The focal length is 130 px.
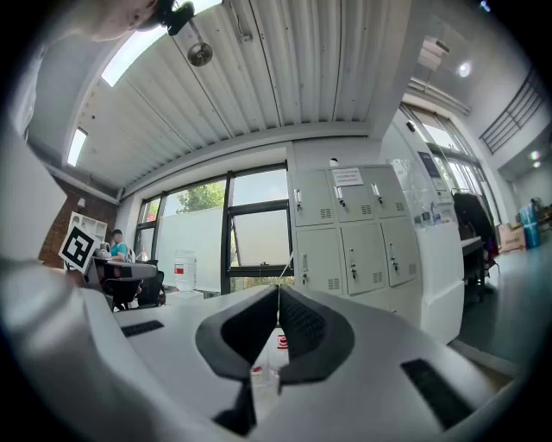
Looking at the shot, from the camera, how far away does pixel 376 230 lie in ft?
2.433

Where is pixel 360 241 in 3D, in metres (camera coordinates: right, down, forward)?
(0.532, 0.130, 0.746)

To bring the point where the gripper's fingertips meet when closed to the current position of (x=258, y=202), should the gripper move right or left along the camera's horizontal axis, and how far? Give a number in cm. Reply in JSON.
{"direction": "left", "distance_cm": 25.6}

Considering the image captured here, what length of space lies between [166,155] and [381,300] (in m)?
3.315

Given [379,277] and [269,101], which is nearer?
[379,277]

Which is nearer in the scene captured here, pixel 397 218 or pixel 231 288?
pixel 397 218

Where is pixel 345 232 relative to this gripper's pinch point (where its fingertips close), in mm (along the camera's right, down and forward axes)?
(442, 22, 674)

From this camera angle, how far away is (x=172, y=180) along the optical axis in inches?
79.28

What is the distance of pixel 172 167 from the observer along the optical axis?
6.068 feet

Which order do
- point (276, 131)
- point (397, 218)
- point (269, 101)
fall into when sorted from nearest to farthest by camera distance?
1. point (397, 218)
2. point (269, 101)
3. point (276, 131)

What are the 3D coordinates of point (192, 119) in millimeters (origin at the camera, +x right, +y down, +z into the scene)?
(-1125, -1344, 1287)

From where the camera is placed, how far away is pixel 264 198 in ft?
6.112

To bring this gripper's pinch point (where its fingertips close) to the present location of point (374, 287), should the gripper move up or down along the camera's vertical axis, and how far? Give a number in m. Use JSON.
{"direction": "down", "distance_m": 0.364}

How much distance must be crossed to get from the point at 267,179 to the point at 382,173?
1.496 meters

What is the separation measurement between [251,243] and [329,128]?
6.228 ft

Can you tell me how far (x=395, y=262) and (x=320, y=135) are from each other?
1680 millimetres

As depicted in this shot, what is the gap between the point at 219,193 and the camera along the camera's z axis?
6.700 feet

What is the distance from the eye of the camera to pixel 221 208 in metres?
1.939

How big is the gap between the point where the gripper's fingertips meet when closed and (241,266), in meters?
1.644

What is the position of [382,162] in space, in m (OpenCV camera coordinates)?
(1.360, -0.755, 1.340)

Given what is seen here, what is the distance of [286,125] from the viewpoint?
1584 millimetres

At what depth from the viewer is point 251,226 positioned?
1.821 metres

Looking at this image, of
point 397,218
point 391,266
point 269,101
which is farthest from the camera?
point 269,101

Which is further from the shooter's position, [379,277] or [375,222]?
[375,222]

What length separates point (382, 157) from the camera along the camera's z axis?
4.448 ft

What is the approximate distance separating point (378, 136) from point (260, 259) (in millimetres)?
2379

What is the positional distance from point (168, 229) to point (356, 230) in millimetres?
2931
